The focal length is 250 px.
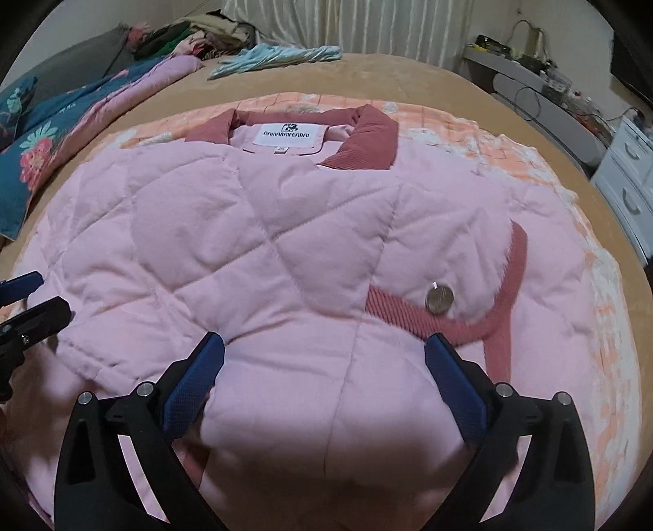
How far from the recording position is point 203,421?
7.5 cm

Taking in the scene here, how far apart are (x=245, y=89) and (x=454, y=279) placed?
1.969ft

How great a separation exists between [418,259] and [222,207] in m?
0.089

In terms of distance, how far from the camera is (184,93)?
0.523 metres

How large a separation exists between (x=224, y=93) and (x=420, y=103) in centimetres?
44.2

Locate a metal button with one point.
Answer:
[440,299]

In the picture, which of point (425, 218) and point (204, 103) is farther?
point (204, 103)

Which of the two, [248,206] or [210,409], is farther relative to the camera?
[248,206]

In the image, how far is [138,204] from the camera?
108 millimetres

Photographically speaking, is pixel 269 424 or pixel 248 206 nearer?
pixel 269 424

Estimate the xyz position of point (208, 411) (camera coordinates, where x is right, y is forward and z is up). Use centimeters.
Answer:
(-4.4, 7.7, -5.5)

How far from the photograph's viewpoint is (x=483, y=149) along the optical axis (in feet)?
0.911

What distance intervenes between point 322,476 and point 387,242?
0.320ft

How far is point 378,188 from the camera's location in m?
0.111

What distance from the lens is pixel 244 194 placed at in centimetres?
10.8

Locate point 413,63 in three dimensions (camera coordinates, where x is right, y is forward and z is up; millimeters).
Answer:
(444, 879, 1026)

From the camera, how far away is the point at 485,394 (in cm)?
6.1

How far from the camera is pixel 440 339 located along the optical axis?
0.091 m
